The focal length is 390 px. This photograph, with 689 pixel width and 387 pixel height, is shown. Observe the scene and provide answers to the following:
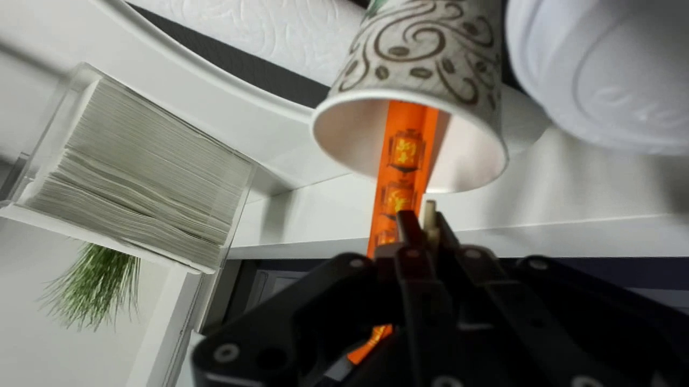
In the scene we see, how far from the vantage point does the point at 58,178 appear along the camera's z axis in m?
0.444

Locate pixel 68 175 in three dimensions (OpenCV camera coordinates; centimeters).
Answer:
(-31.7, -2.2, 44.9)

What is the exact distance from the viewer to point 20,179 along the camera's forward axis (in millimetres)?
420

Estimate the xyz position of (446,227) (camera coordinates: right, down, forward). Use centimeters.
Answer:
(3.8, 1.3, 15.0)

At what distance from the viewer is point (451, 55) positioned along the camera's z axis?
15.3 centimetres

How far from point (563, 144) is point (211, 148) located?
459 mm

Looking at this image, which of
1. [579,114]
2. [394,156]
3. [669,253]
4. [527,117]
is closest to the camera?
[579,114]

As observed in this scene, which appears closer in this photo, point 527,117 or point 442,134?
point 442,134

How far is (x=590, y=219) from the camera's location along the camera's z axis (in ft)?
0.941

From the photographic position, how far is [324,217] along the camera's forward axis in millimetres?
601

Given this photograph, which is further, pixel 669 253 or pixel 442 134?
pixel 669 253

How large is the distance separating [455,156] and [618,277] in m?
0.364

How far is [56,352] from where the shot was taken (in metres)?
1.095

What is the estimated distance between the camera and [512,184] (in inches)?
13.71

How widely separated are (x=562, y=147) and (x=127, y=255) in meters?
0.827

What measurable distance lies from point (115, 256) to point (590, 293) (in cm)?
90.1

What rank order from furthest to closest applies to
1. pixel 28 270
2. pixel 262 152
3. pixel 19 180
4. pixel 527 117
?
pixel 28 270, pixel 262 152, pixel 19 180, pixel 527 117

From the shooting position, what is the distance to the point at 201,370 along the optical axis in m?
0.078

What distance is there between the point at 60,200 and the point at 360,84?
0.440 m

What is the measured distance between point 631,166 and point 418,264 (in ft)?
0.778

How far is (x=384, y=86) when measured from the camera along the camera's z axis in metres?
0.146

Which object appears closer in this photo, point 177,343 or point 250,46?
point 250,46

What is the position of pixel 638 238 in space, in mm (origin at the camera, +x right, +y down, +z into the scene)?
(218, 33, 295)
